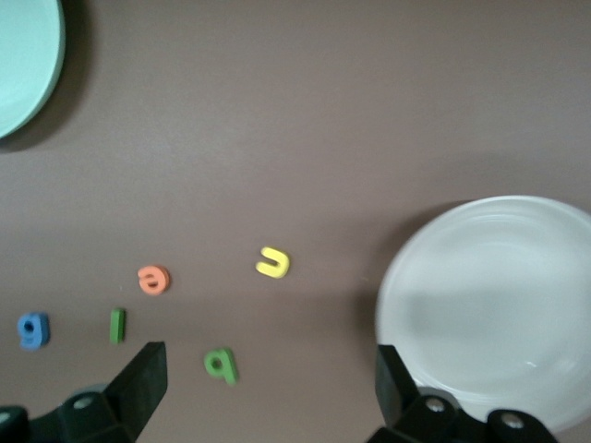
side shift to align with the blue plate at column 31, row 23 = left: 21.4 cm
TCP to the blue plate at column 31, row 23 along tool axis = 16.5 cm
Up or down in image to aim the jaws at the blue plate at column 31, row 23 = up
